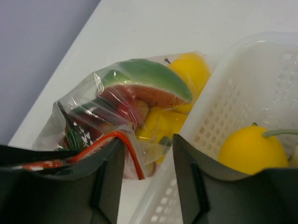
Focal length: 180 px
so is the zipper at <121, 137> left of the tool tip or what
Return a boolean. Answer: True
